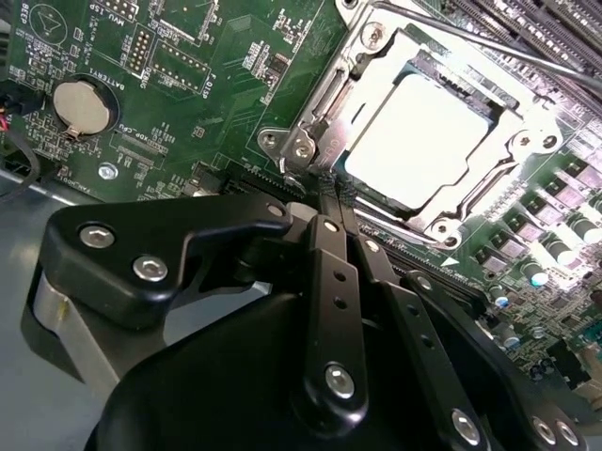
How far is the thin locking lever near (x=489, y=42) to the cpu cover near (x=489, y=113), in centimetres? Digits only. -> 2.4
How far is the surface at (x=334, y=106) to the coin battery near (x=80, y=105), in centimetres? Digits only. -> 9.2
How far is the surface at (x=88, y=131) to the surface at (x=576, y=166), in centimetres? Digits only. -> 19.1
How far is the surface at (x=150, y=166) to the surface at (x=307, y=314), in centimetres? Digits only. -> 10.8
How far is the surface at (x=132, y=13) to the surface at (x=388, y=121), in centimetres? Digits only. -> 9.5
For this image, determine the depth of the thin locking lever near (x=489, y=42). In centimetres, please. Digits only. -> 12.5
